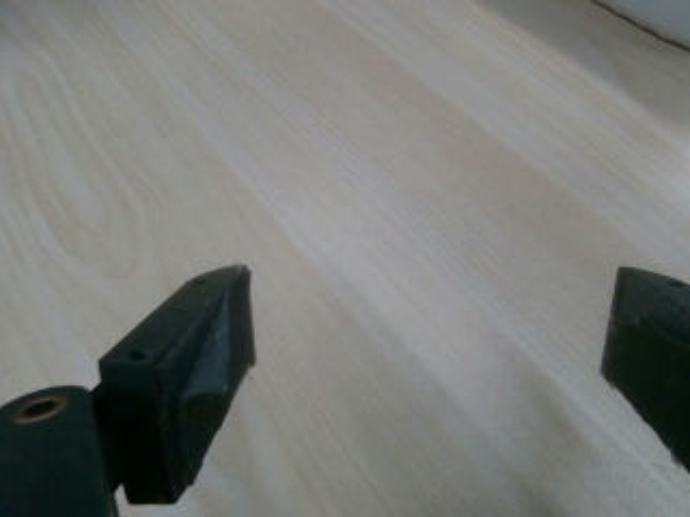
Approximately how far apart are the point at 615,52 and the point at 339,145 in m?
0.118

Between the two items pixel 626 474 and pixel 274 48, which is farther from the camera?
pixel 274 48

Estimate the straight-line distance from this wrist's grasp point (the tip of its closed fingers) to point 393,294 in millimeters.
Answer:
31

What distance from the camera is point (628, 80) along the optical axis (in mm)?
171

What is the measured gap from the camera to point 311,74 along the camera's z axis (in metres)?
0.193

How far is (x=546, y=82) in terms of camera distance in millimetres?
176

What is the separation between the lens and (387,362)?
13.1 cm

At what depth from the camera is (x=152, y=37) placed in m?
0.217

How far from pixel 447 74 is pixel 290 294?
10.9 cm

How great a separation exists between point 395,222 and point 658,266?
0.082 meters

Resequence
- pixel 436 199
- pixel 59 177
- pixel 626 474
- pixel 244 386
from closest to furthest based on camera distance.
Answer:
pixel 626 474 → pixel 244 386 → pixel 436 199 → pixel 59 177

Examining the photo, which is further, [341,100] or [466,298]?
[341,100]

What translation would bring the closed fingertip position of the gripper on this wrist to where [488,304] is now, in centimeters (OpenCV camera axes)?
(2.4, 0.7, 2.4)

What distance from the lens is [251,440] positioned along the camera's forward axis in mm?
126

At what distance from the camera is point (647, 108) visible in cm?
16.3

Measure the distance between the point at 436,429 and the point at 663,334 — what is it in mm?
63

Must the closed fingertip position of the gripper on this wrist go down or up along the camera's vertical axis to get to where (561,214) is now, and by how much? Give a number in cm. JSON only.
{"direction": "up", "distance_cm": 2.1}

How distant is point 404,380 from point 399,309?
0.021m

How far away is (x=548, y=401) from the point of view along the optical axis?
12.0 cm

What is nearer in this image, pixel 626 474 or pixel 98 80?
pixel 626 474

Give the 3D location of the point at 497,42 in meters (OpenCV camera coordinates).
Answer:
(0.064, -0.090, 0.190)

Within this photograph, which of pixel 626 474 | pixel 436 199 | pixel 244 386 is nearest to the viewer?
pixel 626 474

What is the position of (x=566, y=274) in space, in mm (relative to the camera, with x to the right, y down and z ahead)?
(67, 5, 137)

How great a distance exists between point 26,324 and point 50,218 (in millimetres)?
40

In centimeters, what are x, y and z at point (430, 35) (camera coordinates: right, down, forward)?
(3.7, -9.5, 19.7)

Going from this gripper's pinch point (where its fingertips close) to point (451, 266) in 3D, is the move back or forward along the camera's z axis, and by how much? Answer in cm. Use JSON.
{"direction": "forward", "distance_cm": 3.2}

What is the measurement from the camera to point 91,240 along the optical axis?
166 mm
